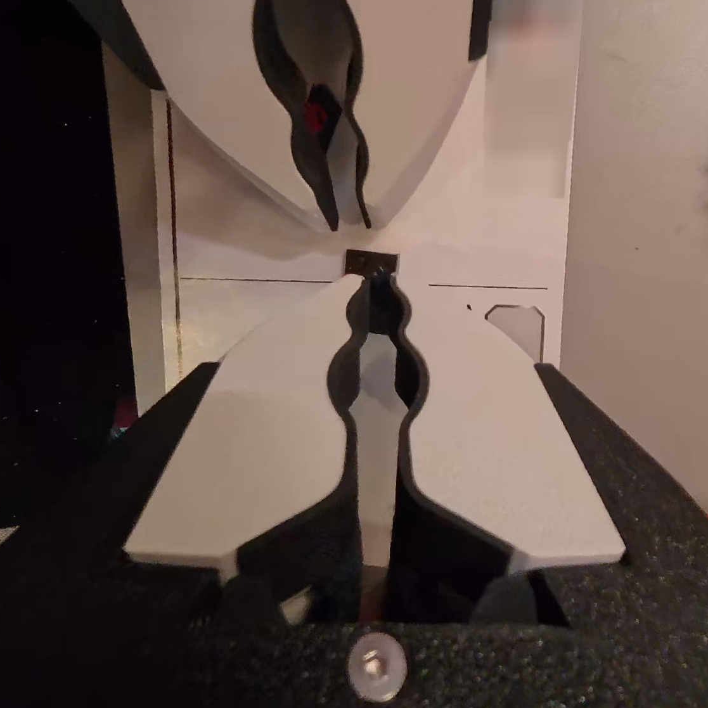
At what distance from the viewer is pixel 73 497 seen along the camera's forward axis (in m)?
0.075

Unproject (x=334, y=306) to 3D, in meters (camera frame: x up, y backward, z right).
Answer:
(0.011, -0.111, -0.004)

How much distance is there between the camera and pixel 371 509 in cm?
17.0

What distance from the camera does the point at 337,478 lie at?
0.247 ft

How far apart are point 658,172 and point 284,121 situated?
0.102 metres

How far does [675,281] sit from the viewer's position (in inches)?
5.35

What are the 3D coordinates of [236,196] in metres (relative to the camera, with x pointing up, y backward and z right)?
(0.050, -0.158, -0.036)

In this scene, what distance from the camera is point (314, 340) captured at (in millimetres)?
101

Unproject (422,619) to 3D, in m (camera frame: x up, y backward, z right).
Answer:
(-0.080, -0.165, 0.022)

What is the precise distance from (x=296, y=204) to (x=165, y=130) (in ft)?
0.211

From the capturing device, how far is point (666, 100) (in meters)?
0.127

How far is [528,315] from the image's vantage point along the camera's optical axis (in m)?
0.147

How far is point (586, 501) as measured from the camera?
71mm

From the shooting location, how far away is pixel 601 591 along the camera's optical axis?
0.061 meters
